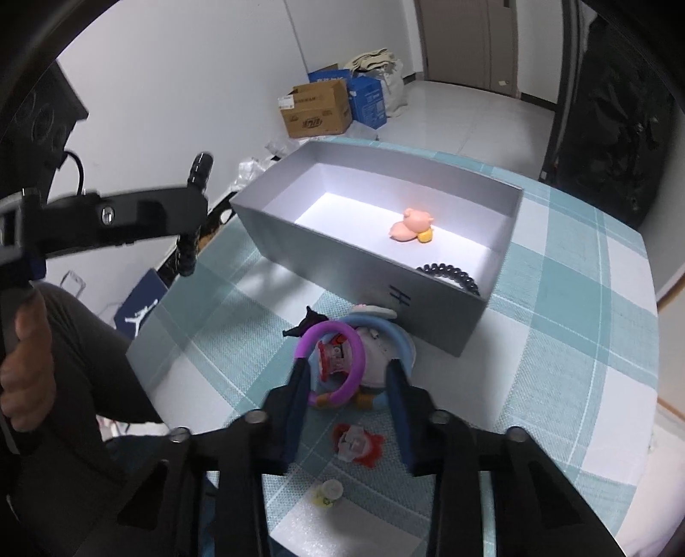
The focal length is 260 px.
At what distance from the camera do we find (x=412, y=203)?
19.8 centimetres

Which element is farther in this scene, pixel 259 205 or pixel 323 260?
pixel 259 205

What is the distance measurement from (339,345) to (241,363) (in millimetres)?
79

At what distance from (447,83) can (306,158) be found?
2.42 meters

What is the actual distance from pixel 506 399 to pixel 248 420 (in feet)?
0.44

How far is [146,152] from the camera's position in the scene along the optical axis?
59.8cm

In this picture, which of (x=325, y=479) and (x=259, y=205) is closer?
(x=325, y=479)

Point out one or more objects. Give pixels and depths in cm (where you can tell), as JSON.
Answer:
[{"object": "purple ring", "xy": [338, 364]}, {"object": "red flower clip", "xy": [358, 444], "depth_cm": 11.8}, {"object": "black coil band", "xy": [450, 274]}, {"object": "small pale bead charm", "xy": [329, 492], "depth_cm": 11.0}, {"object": "pink pig charm", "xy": [412, 225], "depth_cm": 18.7}]

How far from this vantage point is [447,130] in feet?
3.58

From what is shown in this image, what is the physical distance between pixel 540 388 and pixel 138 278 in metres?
1.12

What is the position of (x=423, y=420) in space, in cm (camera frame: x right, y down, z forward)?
(2.3, 3.8, 7.4)

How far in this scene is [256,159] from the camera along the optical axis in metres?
0.95

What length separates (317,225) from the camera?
227mm

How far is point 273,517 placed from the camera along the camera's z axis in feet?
0.35

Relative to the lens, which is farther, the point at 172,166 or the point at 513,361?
the point at 172,166

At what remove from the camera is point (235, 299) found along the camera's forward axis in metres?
0.20

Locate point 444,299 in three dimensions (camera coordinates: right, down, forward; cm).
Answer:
(4.2, 0.1, 11.1)

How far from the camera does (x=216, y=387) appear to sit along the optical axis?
0.16 meters
